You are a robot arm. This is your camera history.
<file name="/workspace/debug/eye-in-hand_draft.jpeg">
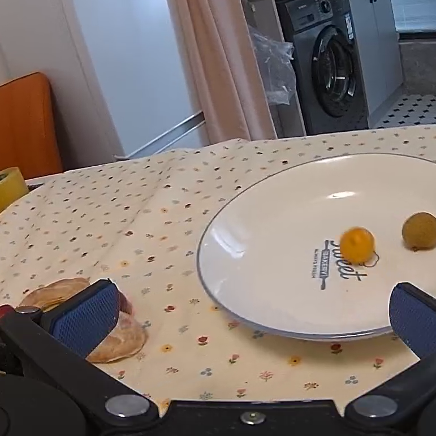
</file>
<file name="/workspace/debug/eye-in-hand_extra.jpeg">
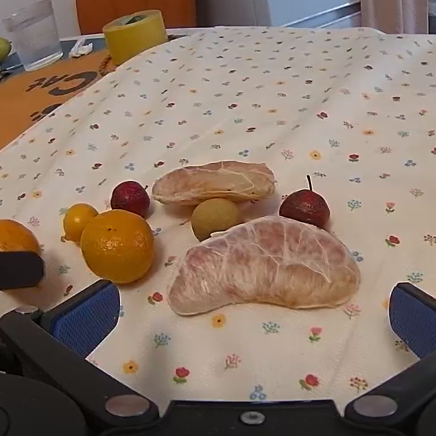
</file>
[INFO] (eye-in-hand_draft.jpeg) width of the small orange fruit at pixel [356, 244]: 2.6 centimeters.
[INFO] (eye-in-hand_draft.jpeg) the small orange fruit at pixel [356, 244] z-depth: 28.8 centimeters.
